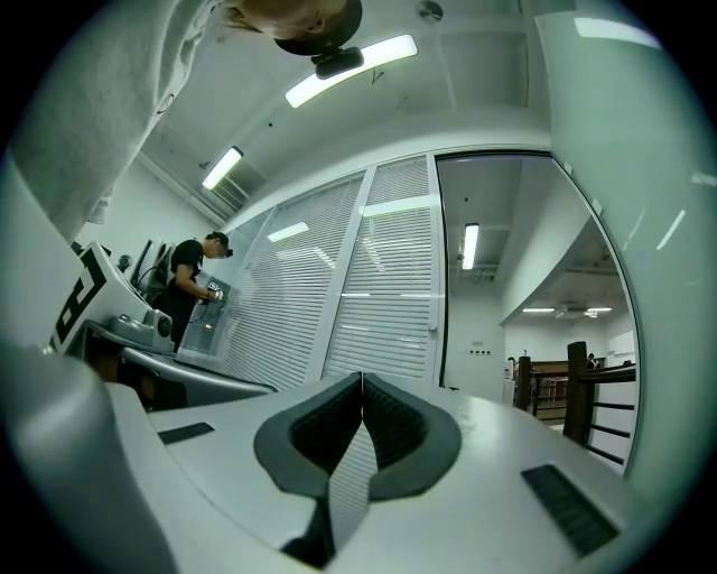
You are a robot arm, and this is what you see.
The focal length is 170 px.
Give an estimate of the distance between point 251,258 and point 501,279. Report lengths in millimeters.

About 4414 mm apart.

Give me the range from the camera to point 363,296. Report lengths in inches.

Roughly 27.7 in from the viewpoint.

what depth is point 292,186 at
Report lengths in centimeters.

Its depth is about 165.5 cm.

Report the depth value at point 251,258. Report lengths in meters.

I'd estimate 1.389 m.

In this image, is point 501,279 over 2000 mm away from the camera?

yes

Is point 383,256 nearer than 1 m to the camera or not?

yes

